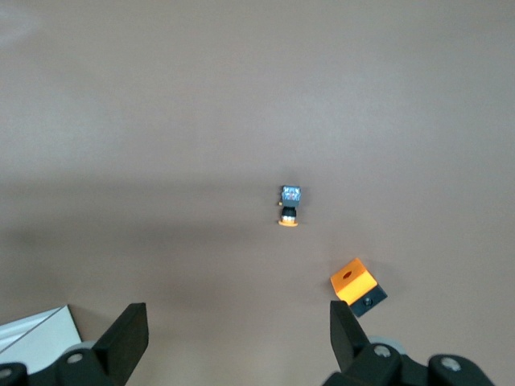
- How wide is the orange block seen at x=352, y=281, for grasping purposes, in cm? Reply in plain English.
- About 7.1 cm, judging by the image.
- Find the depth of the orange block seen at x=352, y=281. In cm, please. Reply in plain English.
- I'd say 57.2 cm.
